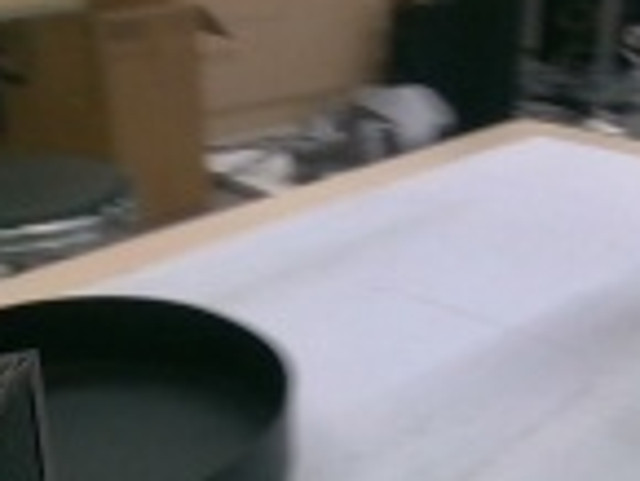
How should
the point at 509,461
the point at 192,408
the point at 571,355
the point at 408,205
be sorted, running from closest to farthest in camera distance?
the point at 509,461
the point at 192,408
the point at 571,355
the point at 408,205

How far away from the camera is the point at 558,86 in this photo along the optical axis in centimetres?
400.8

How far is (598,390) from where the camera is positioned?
0.383 meters

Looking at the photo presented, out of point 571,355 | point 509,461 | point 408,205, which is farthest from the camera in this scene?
point 408,205

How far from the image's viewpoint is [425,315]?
1.498ft

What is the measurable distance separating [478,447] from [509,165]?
0.382 metres

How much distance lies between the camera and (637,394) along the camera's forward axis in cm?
38.0

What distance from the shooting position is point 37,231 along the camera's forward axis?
3.907ft

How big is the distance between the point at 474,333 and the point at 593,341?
5.5 centimetres

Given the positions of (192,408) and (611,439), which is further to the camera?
(192,408)

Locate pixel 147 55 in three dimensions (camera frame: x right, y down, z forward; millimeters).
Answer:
(-394, -428, 2349)

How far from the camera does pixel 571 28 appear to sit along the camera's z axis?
3950 millimetres

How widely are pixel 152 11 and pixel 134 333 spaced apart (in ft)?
6.623

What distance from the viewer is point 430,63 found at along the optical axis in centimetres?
346.9

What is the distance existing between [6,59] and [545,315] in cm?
225.1

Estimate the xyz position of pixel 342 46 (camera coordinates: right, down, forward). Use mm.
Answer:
(90, -684, 3508)

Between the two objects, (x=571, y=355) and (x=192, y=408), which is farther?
(x=571, y=355)

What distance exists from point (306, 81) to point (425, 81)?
1.426 ft

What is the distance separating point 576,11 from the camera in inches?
154.37

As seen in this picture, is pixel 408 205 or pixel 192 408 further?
pixel 408 205

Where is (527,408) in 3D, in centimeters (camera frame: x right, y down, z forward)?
(8.3, 6.7, 37.1)

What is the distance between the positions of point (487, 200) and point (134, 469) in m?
0.350

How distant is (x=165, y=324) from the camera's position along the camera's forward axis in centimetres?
39.8
